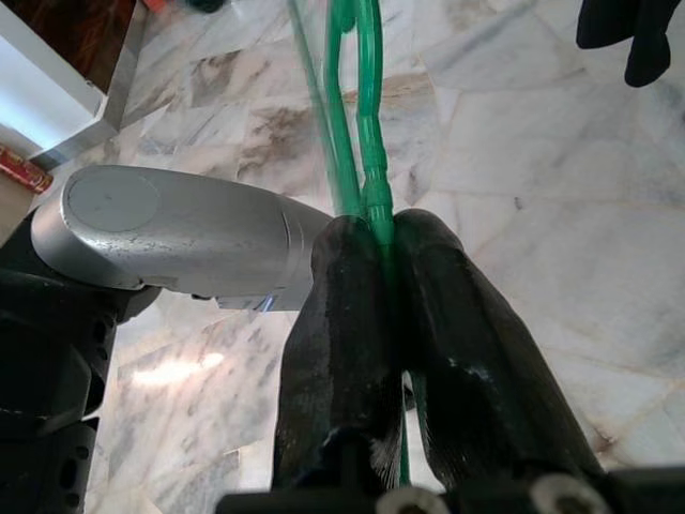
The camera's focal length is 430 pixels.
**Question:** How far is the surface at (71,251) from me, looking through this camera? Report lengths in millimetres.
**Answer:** 227mm

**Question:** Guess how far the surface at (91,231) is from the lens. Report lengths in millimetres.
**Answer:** 225mm

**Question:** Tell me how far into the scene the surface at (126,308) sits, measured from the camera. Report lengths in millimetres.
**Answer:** 260mm

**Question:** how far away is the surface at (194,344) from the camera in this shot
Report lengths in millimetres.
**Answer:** 1045mm

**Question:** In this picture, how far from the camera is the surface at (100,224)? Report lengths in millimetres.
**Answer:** 227mm

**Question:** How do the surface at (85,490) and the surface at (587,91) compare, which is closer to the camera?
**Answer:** the surface at (85,490)

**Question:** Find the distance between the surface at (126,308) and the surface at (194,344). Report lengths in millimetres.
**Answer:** 840mm

